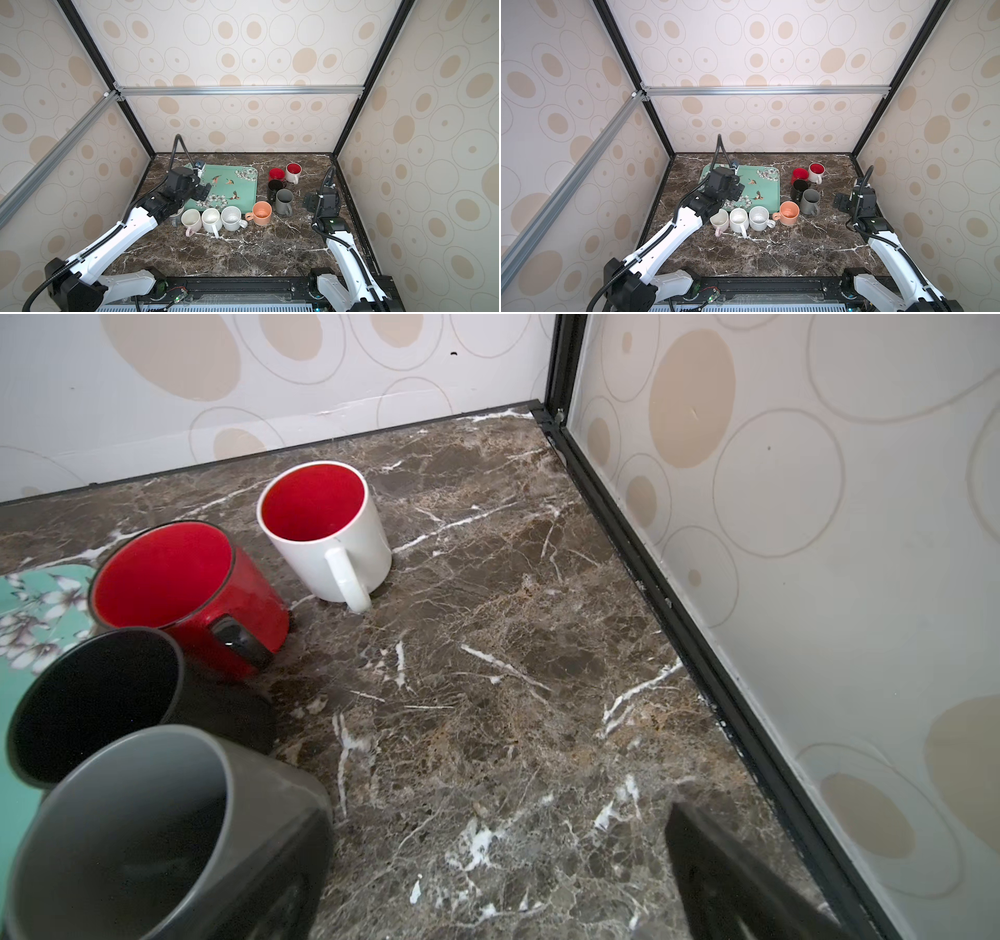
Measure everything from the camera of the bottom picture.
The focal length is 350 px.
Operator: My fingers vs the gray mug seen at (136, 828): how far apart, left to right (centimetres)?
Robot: Left by 18.4 centimeters.
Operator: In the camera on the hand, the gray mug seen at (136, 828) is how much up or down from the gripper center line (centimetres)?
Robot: Down by 7.9 centimeters.
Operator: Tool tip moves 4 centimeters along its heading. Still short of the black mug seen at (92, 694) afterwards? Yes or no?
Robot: Yes.
